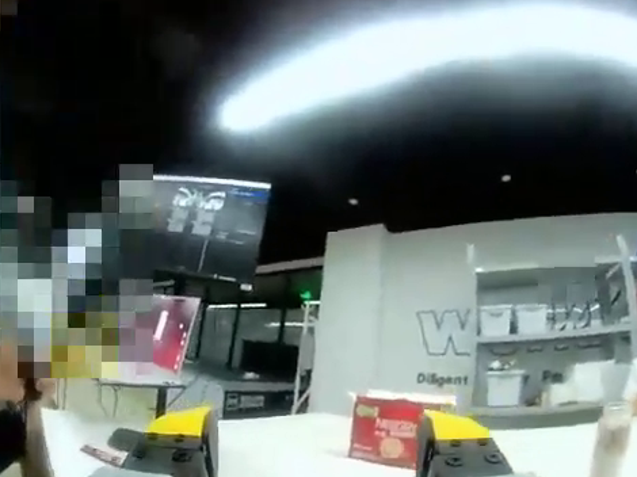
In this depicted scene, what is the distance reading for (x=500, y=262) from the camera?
2497 mm

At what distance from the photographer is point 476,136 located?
6.353ft

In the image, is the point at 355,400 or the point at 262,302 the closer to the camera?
the point at 355,400

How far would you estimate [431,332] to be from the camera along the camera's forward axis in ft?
8.498

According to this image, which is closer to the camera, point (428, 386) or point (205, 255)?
point (205, 255)

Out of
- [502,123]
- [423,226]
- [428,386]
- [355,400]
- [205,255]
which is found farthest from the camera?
[423,226]

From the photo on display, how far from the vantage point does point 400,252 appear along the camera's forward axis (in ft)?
10.274

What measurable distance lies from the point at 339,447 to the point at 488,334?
174.5 centimetres

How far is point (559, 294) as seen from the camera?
2.008 metres

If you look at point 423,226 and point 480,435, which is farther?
point 423,226

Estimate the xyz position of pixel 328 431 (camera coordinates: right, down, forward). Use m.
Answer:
(0.036, 0.666, 0.831)

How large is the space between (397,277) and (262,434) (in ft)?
8.376

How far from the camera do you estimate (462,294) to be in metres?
2.589

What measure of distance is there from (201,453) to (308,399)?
120.61 inches

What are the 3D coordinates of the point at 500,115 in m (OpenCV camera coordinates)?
(1.345, -0.973, 1.693)

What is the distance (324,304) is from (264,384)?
1104 millimetres

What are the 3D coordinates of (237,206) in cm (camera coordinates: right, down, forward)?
(-25.2, -10.4, 87.5)

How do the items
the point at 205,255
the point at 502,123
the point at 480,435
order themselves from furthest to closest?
the point at 502,123
the point at 205,255
the point at 480,435

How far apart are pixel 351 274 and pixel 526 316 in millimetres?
1857

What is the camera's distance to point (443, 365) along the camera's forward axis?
238.9 centimetres

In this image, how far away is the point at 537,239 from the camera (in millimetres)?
2355

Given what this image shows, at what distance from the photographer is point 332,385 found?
2.621 metres

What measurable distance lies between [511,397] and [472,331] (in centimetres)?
62.9
